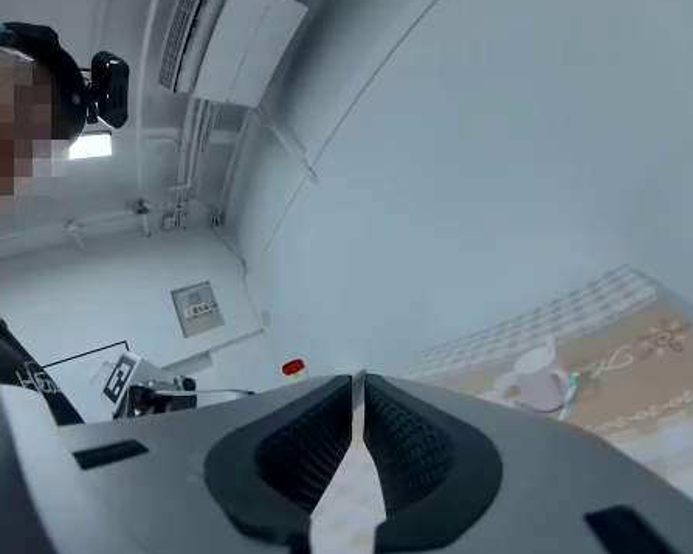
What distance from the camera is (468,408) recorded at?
7.0 centimetres

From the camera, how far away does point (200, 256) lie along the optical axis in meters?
2.616

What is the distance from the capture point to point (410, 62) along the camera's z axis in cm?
86.6

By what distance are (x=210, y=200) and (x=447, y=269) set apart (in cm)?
275.7

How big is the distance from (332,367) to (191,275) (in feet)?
6.331

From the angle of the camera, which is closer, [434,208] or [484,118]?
[484,118]

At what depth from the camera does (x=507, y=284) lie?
0.843 m

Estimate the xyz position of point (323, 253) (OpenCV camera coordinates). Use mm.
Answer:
(-168, -166, 1665)

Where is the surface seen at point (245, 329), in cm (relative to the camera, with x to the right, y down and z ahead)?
(-116.1, 61.4, 258.3)

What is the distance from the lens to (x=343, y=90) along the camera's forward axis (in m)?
1.188

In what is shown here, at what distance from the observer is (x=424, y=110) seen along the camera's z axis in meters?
0.906

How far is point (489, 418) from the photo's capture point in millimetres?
64

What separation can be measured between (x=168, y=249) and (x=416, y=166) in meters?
2.832

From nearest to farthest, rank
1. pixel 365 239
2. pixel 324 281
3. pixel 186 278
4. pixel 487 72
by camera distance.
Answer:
pixel 487 72, pixel 365 239, pixel 324 281, pixel 186 278

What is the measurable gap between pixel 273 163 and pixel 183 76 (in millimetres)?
987

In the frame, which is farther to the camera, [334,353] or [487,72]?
[334,353]

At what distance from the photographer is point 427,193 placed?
101.6cm

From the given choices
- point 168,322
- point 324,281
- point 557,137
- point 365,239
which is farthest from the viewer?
point 168,322

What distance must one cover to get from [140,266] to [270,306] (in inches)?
62.24

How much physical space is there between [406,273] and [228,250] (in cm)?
248.0

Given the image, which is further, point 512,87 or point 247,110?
point 247,110

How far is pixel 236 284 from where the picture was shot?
273.2cm

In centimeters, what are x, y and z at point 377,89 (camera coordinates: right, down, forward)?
(15.8, -100.7, 103.3)
